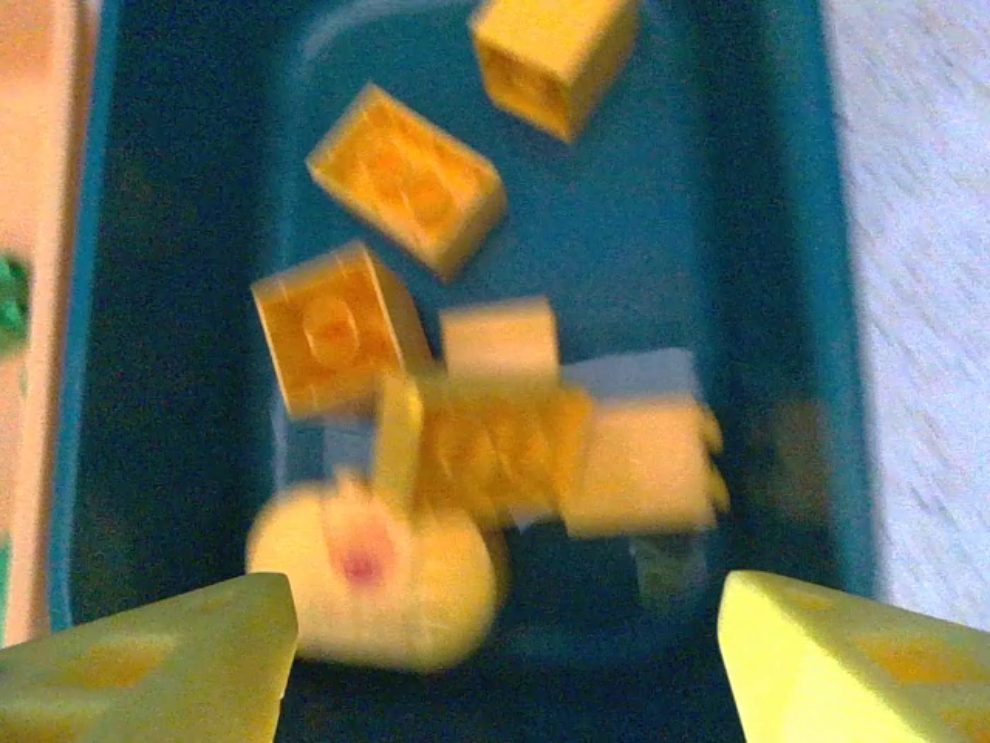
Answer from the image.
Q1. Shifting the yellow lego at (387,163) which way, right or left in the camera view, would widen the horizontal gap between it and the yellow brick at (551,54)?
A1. Left.

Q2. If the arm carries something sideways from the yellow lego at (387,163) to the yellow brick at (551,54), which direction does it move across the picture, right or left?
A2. Right.

